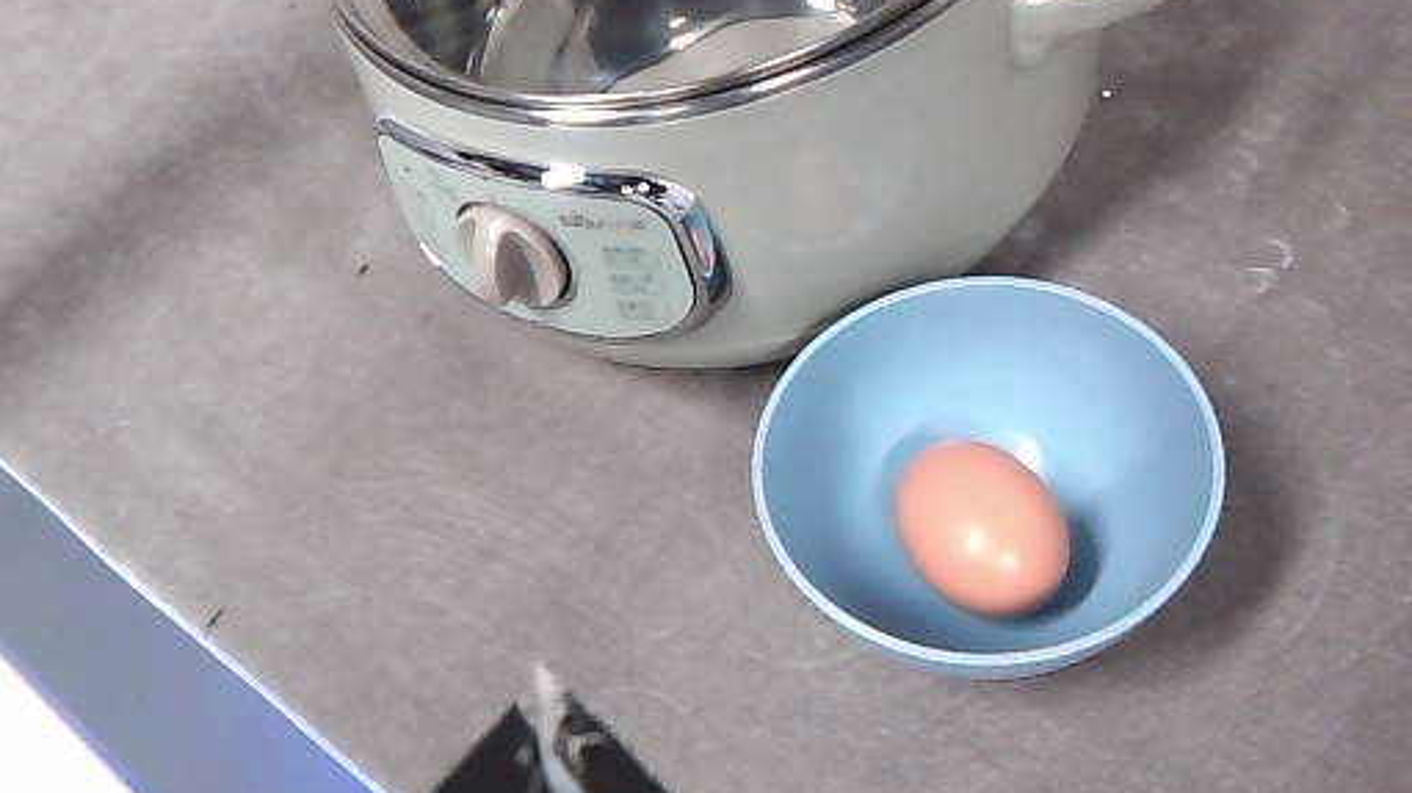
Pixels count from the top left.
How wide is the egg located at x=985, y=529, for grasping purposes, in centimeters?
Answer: That'd be about 5.4 centimeters.
